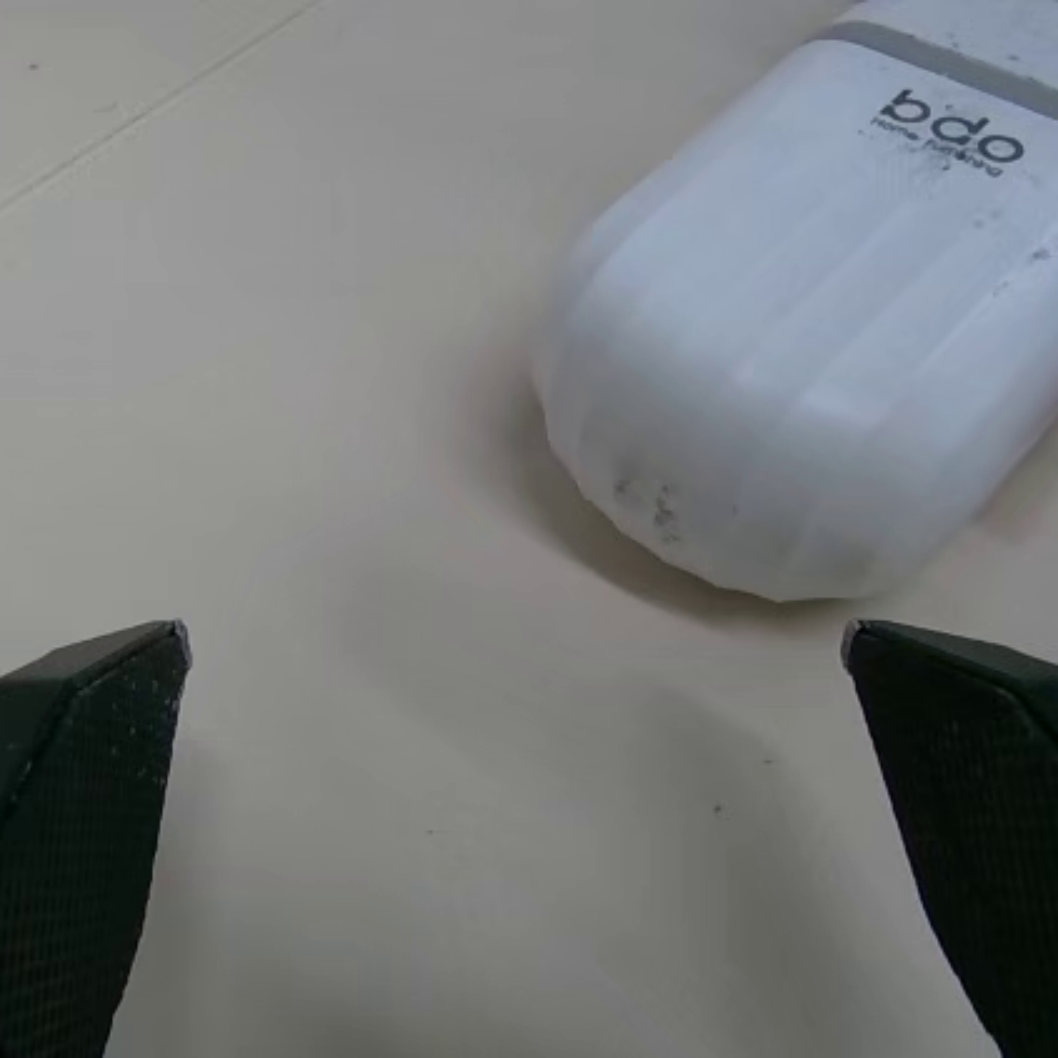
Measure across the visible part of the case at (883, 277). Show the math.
Real size ≈ 6.0 cm
Edges: (735, 103), (1030, 450)
Size in pixels = √((1030 − 735)² + (450 − 103)²) = 455 px
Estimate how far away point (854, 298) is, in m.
0.111
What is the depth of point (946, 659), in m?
0.084
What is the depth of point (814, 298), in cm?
11.1
